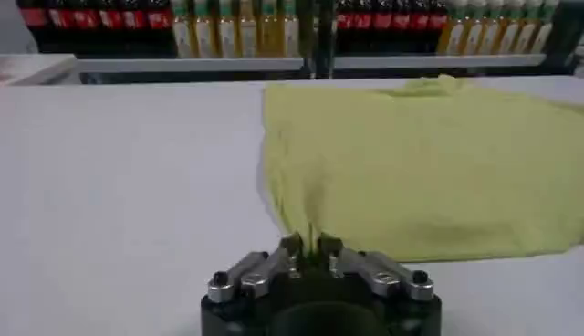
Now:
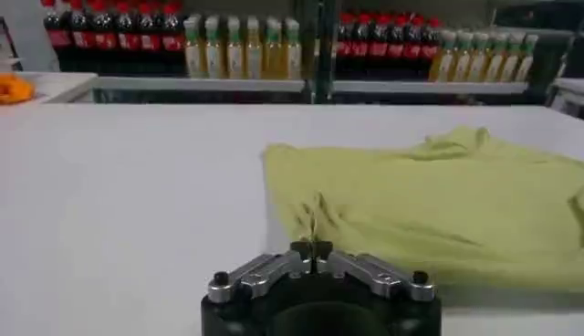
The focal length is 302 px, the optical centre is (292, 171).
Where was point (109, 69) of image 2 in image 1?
[93, 51]
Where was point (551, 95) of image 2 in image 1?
[572, 66]
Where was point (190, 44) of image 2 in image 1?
[178, 20]
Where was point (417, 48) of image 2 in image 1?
[425, 18]
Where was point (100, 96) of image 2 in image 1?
[87, 81]
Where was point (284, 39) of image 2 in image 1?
[280, 12]
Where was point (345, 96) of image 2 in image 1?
[347, 74]
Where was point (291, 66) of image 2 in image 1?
[288, 42]
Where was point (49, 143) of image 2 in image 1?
[3, 130]
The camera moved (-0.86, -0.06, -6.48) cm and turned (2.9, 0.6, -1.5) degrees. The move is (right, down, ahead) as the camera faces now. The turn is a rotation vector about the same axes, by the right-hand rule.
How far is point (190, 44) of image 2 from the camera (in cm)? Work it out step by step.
Match in image 1: (178, 20)
Lens distortion: small
With the camera's turn undone = (178, 20) rotated by (-2.9, -0.6, 1.5) degrees = (181, 35)
Disparity in x = 181 - 190 = -9 px, too small to triangulate
Depth ~ 105.9 cm
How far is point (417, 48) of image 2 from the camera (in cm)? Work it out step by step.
Match in image 1: (425, 18)
Lens distortion: small
With the camera's turn undone = (425, 18) rotated by (-2.9, -0.6, 1.5) degrees = (422, 41)
Disparity in y = 41 - 48 = -7 px, too small to triangulate
Depth ~ 118.5 cm
